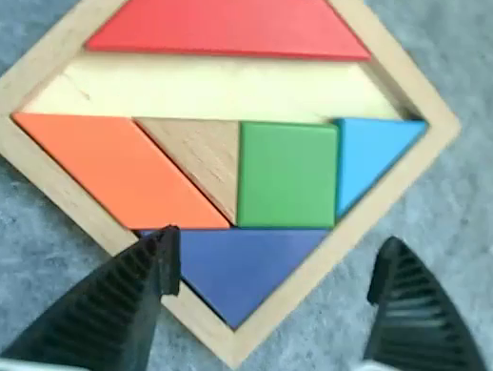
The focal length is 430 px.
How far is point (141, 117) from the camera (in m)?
0.15
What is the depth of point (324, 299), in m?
0.17
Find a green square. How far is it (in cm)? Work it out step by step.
Pixel: (287, 167)
Edges: (286, 226), (289, 124)
Span in the image = √((289 − 286)² + (226 − 124)²) = 102 px
Actual span ≈ 3.7 cm
Distance = focal length × actual span ÷ span in the image = 430 × 3.7 ÷ 102 = 15.6 cm
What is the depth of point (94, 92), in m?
0.14
